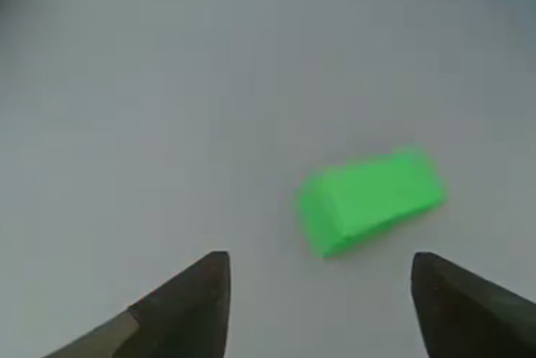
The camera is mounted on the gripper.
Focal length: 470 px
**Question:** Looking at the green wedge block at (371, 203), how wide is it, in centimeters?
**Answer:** 3.4 centimeters.

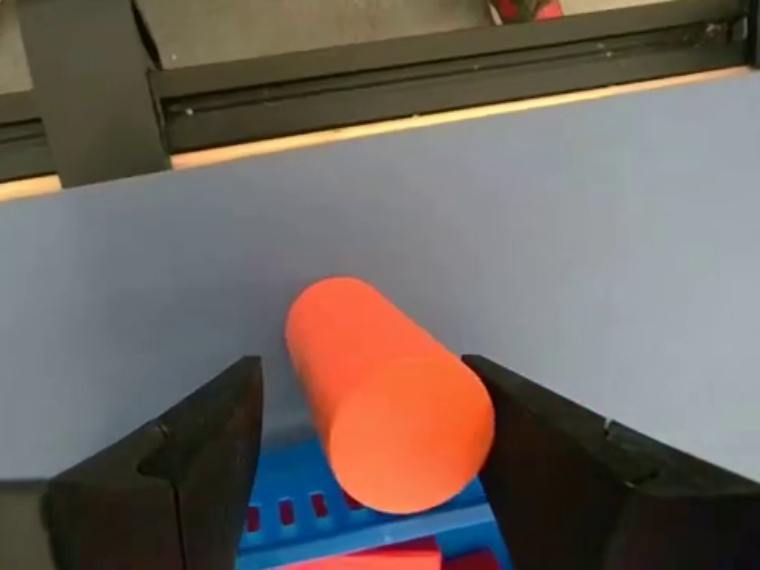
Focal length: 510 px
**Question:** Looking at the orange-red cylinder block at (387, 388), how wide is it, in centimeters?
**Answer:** 2.6 centimeters.

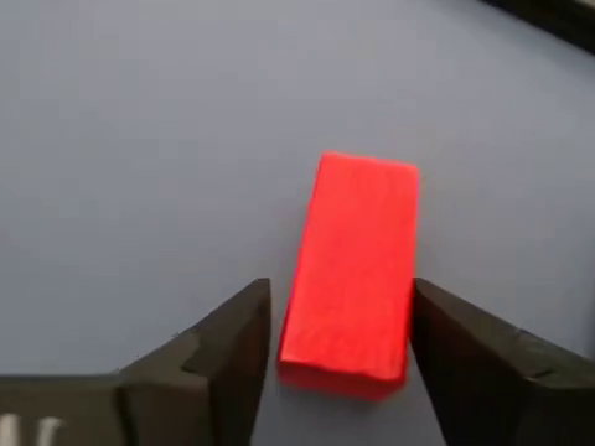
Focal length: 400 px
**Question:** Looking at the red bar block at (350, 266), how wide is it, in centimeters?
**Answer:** 2.9 centimeters.

